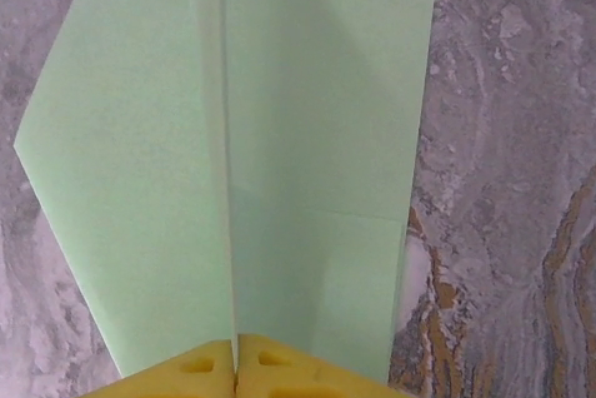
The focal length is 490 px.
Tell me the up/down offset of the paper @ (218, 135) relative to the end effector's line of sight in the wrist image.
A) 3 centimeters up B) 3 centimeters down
A
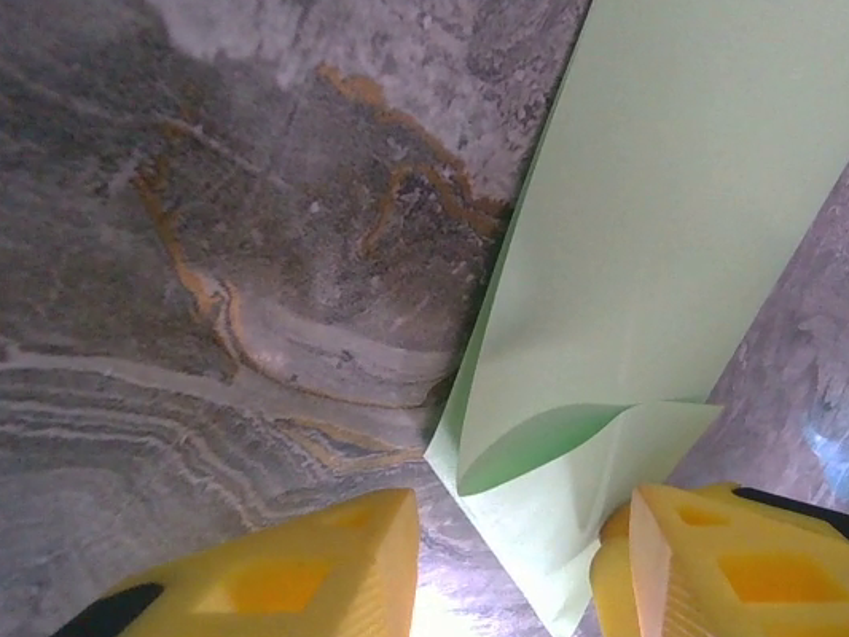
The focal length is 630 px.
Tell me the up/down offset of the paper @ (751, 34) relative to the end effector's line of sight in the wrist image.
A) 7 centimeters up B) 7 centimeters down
A
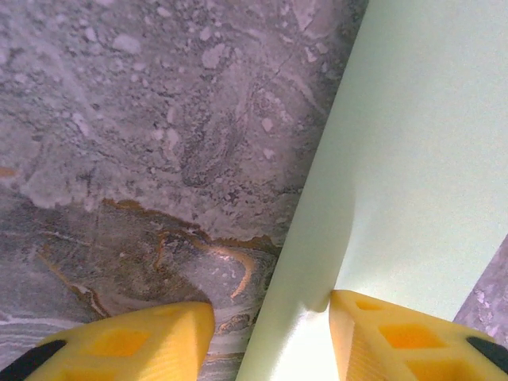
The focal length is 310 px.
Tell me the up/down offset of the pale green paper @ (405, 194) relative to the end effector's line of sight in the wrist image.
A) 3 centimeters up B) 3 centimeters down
A
